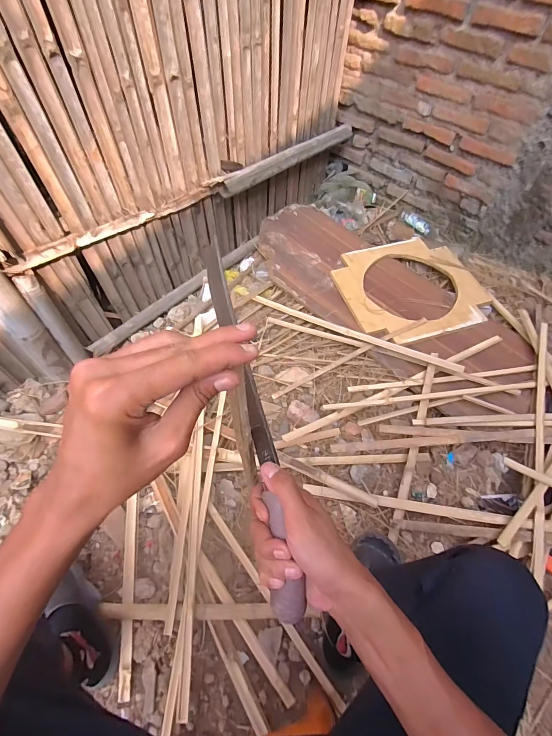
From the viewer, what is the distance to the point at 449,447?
1.016 meters

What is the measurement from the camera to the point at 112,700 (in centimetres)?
70.5

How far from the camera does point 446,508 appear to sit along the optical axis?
2.887ft

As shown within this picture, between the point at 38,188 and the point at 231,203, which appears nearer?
the point at 38,188

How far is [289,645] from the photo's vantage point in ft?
2.489

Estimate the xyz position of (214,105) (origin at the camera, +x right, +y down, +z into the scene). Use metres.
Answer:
(-0.175, -0.749, 1.021)

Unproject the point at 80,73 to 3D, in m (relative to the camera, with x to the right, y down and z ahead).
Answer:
(-0.413, -0.620, 0.753)

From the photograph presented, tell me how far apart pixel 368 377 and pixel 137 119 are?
0.926 m

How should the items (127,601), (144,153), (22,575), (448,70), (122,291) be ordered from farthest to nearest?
(448,70) > (122,291) > (144,153) > (127,601) > (22,575)

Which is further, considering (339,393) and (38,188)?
(339,393)

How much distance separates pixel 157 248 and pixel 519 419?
1.186 meters

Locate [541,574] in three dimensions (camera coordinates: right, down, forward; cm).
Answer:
(60.1, 46.7, 80.9)

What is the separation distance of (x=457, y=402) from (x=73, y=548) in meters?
1.027

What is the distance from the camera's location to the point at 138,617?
0.775m

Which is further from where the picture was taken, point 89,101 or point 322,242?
point 322,242

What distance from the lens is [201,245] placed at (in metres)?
1.263

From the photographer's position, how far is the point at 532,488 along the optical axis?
0.875m

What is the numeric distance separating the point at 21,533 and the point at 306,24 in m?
1.460

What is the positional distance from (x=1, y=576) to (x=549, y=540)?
1.031 metres

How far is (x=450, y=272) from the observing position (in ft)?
4.192

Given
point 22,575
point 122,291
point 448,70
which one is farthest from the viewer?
point 448,70

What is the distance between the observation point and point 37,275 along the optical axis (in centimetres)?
89.2

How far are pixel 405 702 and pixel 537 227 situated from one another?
1.497m
